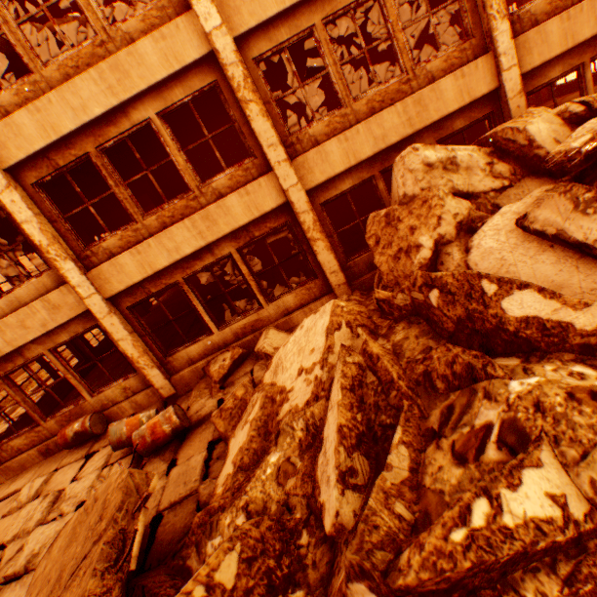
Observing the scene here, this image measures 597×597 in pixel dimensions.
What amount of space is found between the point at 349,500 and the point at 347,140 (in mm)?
6290

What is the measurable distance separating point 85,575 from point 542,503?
150 inches

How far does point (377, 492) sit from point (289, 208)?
5.81 meters

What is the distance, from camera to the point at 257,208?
669 cm

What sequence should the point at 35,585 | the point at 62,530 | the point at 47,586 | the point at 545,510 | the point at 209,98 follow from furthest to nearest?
the point at 209,98, the point at 62,530, the point at 35,585, the point at 47,586, the point at 545,510

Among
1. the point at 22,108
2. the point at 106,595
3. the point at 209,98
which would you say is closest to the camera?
the point at 106,595

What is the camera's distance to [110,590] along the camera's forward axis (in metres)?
2.72

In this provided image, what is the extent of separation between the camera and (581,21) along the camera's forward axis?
20.4 feet

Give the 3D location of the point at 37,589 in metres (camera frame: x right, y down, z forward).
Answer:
(-2.91, 3.25, 3.54)

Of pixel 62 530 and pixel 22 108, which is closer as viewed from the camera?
pixel 62 530

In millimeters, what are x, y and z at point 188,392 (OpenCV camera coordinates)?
(-2754, 2356, 7872)

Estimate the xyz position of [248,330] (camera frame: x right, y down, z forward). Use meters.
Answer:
(-1.24, 0.78, 7.73)

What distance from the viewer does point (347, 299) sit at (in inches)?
276

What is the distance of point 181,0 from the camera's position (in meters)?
5.51

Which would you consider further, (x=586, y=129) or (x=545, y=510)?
(x=586, y=129)

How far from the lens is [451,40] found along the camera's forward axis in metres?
12.7

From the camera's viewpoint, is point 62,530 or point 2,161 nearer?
point 62,530

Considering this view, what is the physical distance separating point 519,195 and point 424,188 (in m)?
1.69

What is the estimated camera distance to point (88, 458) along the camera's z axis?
23.1ft

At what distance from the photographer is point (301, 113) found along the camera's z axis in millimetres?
12984

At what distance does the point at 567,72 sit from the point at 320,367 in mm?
8416

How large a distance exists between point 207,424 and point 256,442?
2.42 meters

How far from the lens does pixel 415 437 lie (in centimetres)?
288
